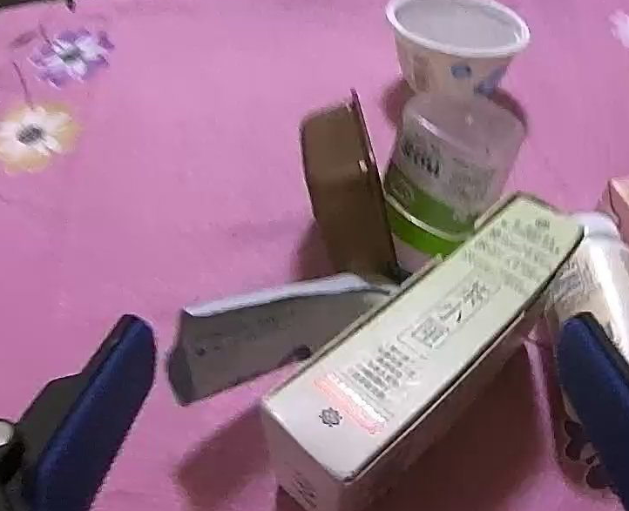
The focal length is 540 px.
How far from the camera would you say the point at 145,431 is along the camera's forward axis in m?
0.193

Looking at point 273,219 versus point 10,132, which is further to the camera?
point 10,132

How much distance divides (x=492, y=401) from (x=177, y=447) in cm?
12.3

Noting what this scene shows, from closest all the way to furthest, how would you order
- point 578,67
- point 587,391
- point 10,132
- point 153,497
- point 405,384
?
point 587,391, point 405,384, point 153,497, point 10,132, point 578,67

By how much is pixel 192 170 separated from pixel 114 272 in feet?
0.252

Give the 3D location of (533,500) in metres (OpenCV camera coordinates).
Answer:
(0.079, 0.095, 0.175)

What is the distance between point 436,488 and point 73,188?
23.5 cm

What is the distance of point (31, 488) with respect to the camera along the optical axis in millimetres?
69

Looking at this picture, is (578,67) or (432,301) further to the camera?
(578,67)

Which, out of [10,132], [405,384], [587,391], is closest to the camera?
[587,391]

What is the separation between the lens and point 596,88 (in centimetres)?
35.5

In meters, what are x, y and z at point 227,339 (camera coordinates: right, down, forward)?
(-0.026, 0.026, 0.160)

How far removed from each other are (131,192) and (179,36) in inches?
6.35

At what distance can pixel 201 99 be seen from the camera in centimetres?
32.8

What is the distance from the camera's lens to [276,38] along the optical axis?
37.3 cm

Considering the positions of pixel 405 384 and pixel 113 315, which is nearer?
pixel 405 384

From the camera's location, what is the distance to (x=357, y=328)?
14.3 centimetres

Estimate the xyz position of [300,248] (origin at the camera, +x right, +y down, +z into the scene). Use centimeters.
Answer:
(-0.7, -0.3, 25.4)

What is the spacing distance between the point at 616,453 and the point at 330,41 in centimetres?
35.4

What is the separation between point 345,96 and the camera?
1.103ft

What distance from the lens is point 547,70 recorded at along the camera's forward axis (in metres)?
0.364

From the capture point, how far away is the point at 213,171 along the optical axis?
0.288 metres

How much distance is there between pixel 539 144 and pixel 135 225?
0.242 meters
